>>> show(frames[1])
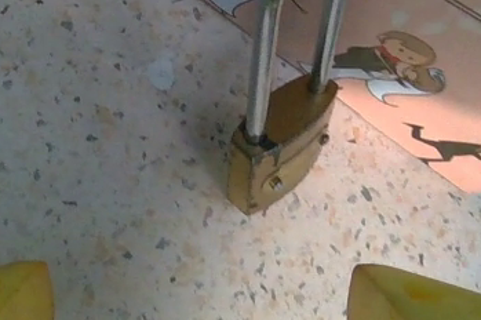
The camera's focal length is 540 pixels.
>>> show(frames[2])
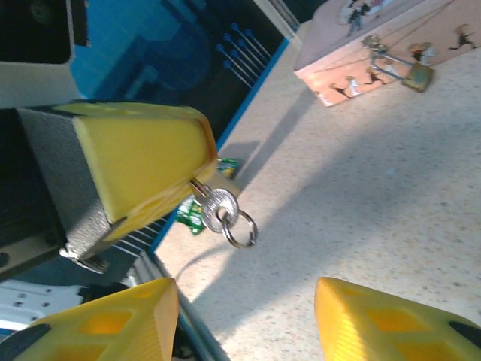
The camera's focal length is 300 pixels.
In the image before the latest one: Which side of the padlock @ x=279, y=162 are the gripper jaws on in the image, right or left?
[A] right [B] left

B

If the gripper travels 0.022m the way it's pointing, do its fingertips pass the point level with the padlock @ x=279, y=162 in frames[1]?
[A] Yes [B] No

B

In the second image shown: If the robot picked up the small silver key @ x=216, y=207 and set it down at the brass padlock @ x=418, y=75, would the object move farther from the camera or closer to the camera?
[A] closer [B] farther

B

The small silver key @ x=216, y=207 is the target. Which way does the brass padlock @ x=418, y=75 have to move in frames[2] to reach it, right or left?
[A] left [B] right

A

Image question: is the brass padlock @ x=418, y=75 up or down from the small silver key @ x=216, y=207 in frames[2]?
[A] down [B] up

B

